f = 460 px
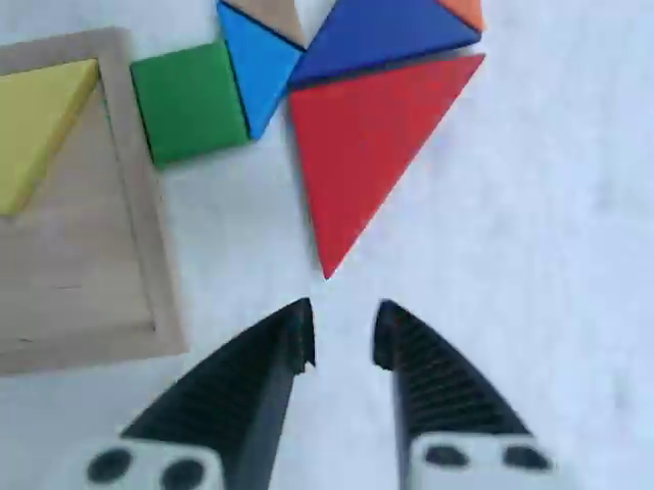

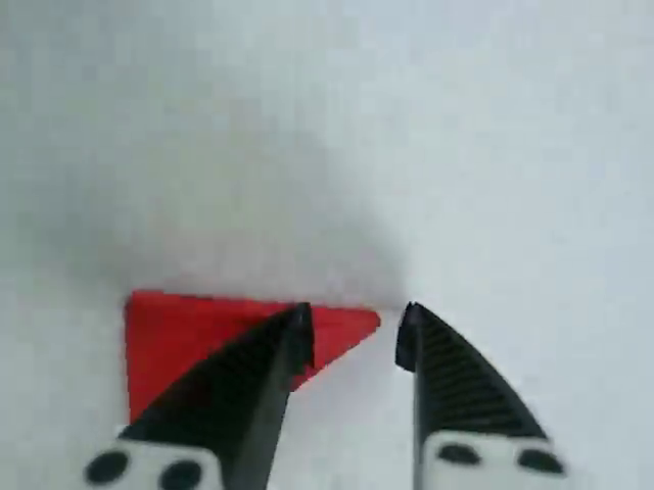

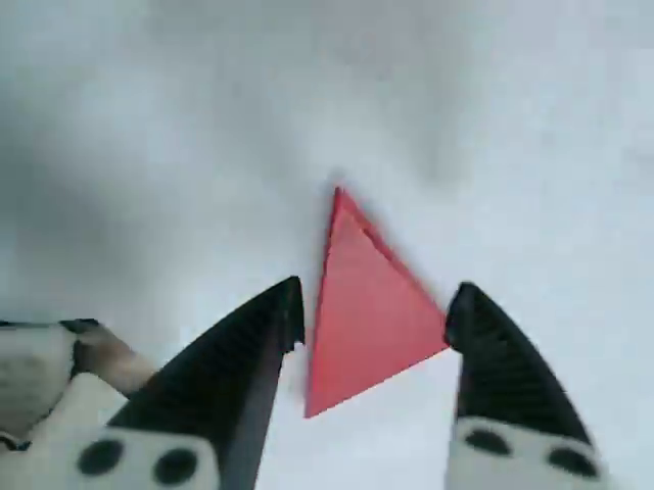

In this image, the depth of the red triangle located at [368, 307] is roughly 16 cm.
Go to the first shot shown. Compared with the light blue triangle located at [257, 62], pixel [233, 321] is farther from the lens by 3 cm.
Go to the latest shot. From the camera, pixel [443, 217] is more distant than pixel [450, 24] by 2 cm.
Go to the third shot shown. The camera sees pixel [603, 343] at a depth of 17 cm.
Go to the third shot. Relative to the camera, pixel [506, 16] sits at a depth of 13 cm.
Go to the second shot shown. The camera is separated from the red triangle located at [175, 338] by 14 cm.
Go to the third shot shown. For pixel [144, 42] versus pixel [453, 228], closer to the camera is pixel [144, 42].
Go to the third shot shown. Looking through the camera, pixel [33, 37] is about 12 cm away.
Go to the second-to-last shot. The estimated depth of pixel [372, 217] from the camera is 14 cm.
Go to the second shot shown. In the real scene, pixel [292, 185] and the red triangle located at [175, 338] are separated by 6 cm, point to point.
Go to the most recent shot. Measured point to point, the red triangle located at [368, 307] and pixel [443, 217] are 4 cm apart.
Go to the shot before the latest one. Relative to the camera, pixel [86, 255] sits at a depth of 13 cm.
